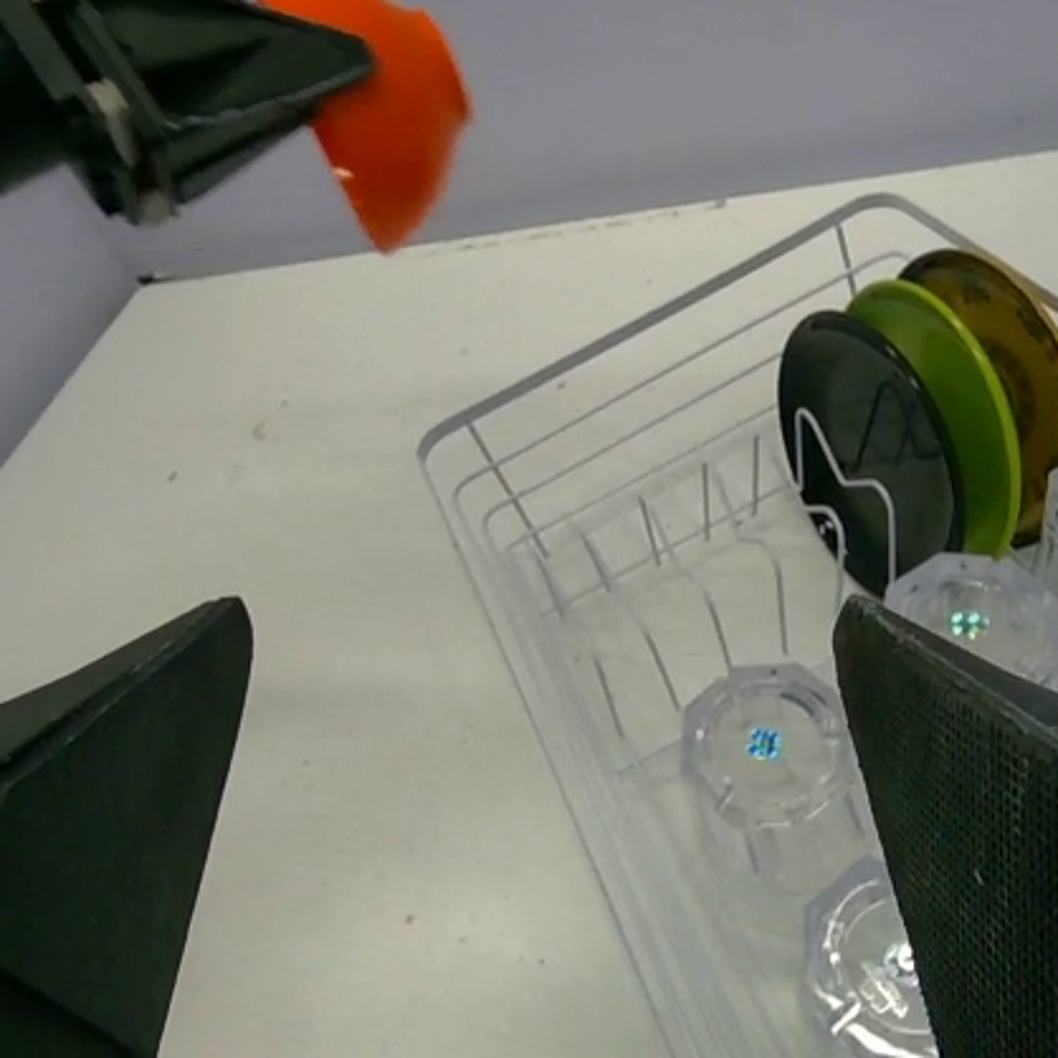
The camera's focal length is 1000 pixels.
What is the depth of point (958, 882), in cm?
10.5
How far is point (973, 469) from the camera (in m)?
0.421
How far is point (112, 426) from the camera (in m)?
0.908
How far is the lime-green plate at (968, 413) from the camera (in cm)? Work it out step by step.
Physical size ≈ 12.6 cm
Edges: (894, 279), (1014, 533)
Size in pixels = √((1014 − 894)² + (533 − 279)²) = 281 px
Distance = focal length × physical size / size in pixels = 1000 × 12.6 / 281 = 44.8 cm
